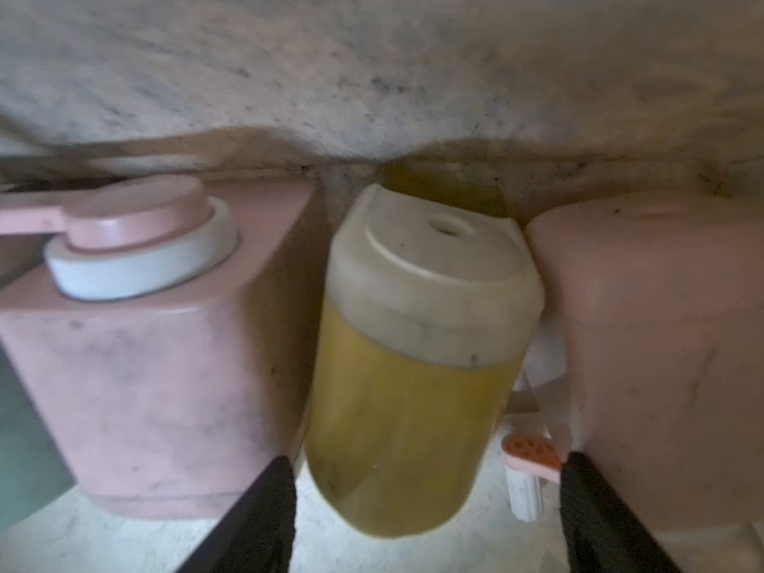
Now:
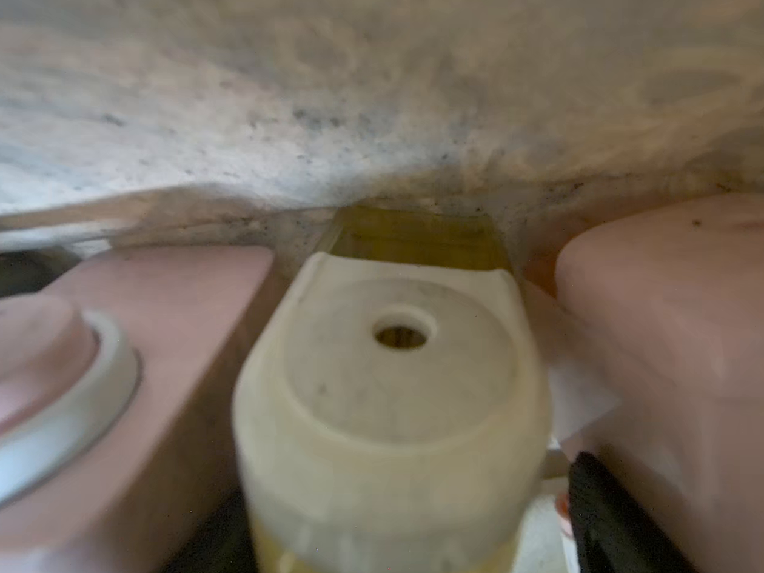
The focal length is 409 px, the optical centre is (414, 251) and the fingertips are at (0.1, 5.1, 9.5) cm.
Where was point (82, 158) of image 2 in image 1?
[206, 100]
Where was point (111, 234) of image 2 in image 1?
[198, 169]
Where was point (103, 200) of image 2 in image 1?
[206, 136]
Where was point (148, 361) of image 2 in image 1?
[243, 231]
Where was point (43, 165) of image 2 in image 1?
[176, 103]
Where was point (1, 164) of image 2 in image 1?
[148, 99]
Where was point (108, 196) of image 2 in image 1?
[211, 134]
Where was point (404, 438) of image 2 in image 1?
[456, 276]
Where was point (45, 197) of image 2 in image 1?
[165, 130]
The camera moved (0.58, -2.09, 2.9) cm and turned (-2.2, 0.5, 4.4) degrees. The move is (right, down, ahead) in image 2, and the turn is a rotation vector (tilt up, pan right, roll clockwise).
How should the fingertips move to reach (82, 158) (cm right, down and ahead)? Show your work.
Same point in image 1: (206, 100)
Lens distortion: small
With the camera's turn undone = (206, 100) rotated by (2.2, -0.5, -4.4) degrees = (187, 98)
Parallax in x = 187 − 82 = 105 px
Pixels from centre = 187 − 414 = -227 px
Depth = (focal length × move right − pixels from centre × move ahead) / parallax = (409 × 0.58 − (-227) × 2.9) / 105 = (237.22 − (-658.3)) / 105 = 895.52 / 105 = 8.5 cm
Right of the camera ≈ -7.0 cm
Down from the camera ≈ -1.8 cm
From the fingertips = (right, down, depth) − fingertips = (-7.0, -1.8, 8.5) − (0.1, 5.1, 9.5) = (-7.1, -6.9, -1.0) cm
Between the fingers? no
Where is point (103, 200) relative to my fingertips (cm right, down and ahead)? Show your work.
Same point in image 1: (206, 136)
Lens distortion: small
With the camera's turn undone = (206, 136) rotated by (2.2, -0.5, -4.4) degrees = (190, 135)
Parallax in x = 190 − 103 = 87 px
Pixels from centre = 190 − 414 = -224 px
Depth = (focal length × move right − pixels from centre × move ahead) / parallax = (409 × 0.58 − (-224) × 2.9) / 87 = (237.22 − (-649.6)) / 87 = 886.82 / 87 = 10.2 cm
Right of the camera = (x − centre x) × depth / focal length = (103 − 414) × 10.2 / 409 = -7.8 cm
Down from the camera = (y − centre y) × depth / focal length = (200 − 251) × 10.2 / 409 = -1.3 cm
From the fingertips = (right, down, depth) − fingertips = (-7.8, -1.3, 10.2) − (0.1, 5.1, 9.5) = (-7.9, -6.4, 0.7) cm
Between the fingers? no
